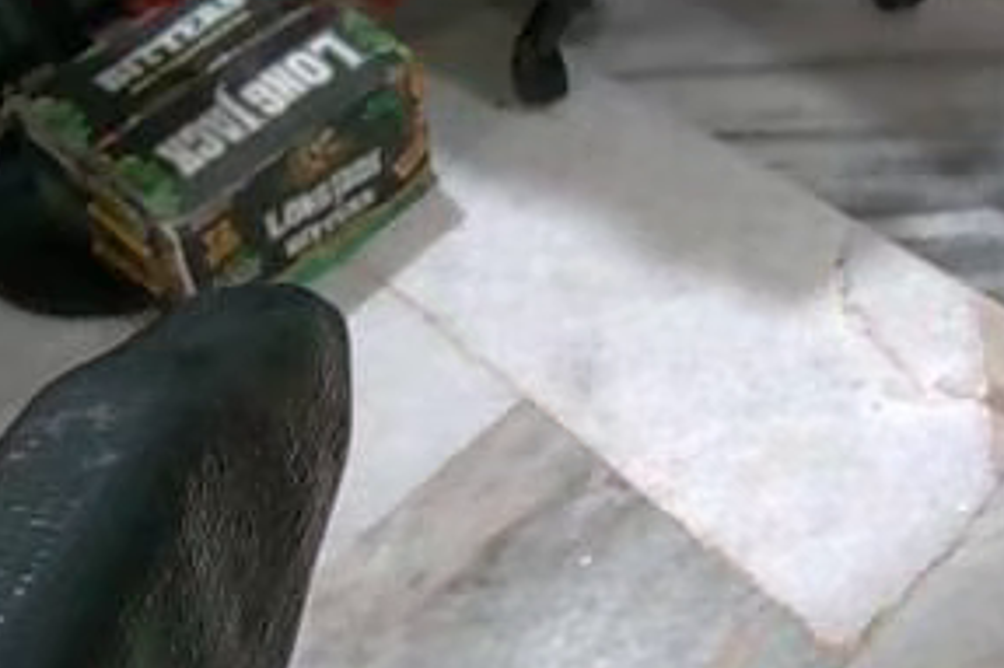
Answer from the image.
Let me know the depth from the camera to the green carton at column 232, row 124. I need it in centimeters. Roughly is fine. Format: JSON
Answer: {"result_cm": 98}
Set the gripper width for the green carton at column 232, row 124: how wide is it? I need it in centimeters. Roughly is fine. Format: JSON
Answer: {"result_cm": 25}
